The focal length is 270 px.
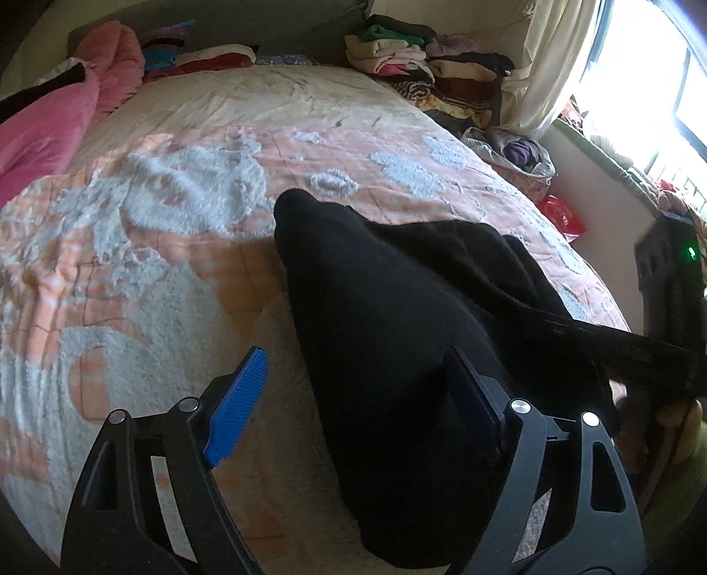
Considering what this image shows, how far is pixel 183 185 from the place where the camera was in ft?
0.845

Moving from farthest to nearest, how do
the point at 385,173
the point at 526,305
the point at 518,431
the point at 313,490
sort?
1. the point at 385,173
2. the point at 526,305
3. the point at 313,490
4. the point at 518,431

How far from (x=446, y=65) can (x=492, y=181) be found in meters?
1.234

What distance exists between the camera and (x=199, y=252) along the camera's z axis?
0.203 m

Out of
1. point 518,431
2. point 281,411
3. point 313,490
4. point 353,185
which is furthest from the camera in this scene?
point 353,185

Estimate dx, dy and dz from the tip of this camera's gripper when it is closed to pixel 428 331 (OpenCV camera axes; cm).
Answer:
(3.9, -1.0, 0.3)

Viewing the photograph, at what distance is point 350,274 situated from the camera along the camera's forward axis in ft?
0.517

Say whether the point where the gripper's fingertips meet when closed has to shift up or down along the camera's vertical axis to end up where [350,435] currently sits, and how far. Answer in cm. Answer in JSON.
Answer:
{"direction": "down", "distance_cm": 3.4}

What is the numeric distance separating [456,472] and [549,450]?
0.047 m

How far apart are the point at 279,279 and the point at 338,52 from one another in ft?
5.993

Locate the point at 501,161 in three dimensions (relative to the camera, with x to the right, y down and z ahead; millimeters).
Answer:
(737, -594, 1107)

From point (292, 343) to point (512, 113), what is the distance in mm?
1780

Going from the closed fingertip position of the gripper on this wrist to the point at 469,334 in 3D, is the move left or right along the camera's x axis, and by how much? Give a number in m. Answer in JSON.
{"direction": "right", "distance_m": 0.063}

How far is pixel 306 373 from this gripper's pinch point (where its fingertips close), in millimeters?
48

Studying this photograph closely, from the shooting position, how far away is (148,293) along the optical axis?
16.6cm

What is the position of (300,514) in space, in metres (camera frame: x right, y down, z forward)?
(-0.028, 0.123, 0.104)

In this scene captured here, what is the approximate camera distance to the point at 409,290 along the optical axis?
0.154m

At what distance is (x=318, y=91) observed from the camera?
2.290 feet

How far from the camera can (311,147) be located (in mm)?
384

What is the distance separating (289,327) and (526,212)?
1.454ft

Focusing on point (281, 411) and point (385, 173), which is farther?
point (385, 173)

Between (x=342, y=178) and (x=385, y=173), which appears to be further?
(x=385, y=173)

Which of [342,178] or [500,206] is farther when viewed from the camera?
[500,206]

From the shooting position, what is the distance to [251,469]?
0.115 meters

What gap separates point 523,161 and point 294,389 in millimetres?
1489

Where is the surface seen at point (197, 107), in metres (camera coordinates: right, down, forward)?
(-0.381, -0.428, 0.488)

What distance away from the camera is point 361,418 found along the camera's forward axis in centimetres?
10.9
